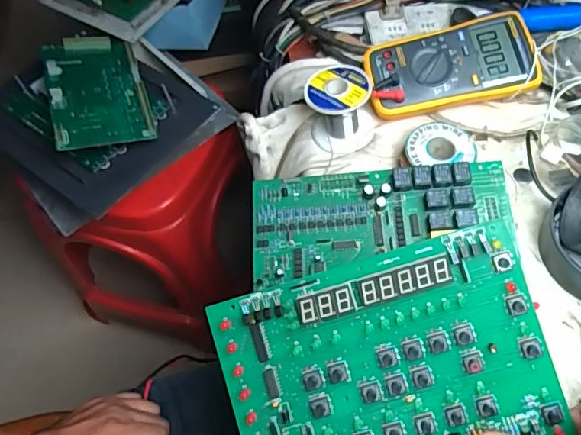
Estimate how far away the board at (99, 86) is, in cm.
70.1
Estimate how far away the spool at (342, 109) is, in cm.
51.7
